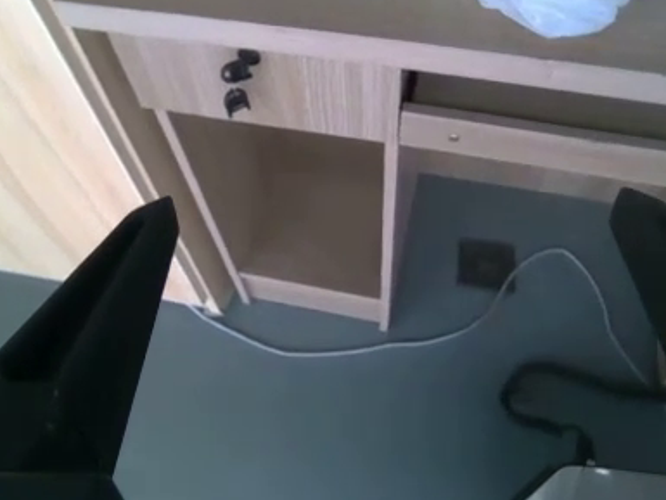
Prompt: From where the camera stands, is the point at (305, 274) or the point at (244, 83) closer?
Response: Going with the point at (244, 83).

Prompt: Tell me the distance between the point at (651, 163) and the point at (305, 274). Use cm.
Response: The distance is about 62.8 cm.

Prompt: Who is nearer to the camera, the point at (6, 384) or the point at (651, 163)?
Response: I'd say the point at (6, 384).

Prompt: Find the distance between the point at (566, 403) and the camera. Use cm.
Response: The camera is 102.6 cm from the point at (566, 403).

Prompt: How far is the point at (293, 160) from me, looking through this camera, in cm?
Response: Approximately 114.6 cm.

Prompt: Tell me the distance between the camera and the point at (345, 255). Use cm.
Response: 105.8 cm.

